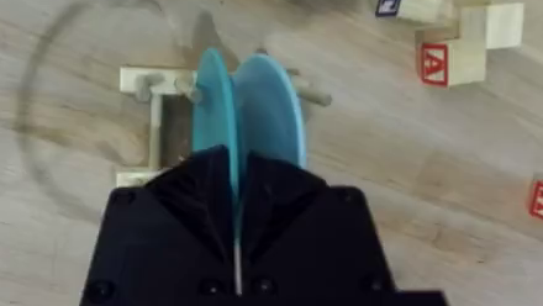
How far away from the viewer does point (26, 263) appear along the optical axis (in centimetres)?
29.5

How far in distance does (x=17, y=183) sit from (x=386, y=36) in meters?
0.274

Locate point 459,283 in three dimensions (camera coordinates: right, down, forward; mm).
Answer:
(162, 112, 413)

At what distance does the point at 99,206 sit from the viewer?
0.300 meters

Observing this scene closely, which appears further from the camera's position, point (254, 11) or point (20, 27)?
point (254, 11)

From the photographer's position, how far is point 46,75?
10.61 inches

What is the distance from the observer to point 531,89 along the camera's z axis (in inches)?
15.10

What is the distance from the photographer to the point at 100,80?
0.919ft

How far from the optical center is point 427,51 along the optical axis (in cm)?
33.6

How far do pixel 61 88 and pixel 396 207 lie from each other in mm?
266

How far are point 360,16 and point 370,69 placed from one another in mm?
39

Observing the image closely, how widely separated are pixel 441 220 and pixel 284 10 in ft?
0.714

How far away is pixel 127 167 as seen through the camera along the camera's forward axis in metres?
0.299

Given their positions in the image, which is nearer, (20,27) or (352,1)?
(20,27)

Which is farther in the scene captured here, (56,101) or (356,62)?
(356,62)

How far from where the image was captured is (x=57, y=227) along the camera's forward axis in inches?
11.63

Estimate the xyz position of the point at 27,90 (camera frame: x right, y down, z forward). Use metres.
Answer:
(-0.152, -0.039, 0.268)

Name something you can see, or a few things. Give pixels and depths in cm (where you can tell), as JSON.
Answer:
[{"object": "rack", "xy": [156, 137], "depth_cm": 28.9}, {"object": "turquoise plate", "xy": [263, 109]}]
